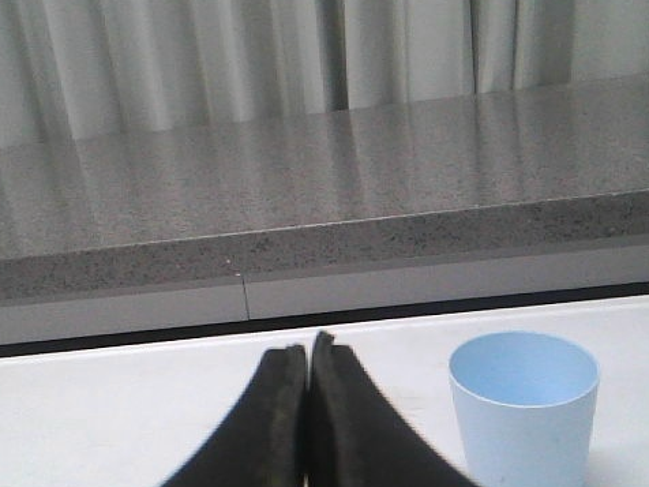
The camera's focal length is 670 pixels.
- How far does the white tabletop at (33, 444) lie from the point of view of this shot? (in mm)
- About 468mm.
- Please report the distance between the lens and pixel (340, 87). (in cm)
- About 117.0cm.
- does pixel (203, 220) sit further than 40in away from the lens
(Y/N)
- N.
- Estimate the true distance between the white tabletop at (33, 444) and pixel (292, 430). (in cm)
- About 44.3cm.
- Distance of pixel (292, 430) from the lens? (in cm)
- About 8.9cm.
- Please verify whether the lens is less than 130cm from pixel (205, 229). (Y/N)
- Y.
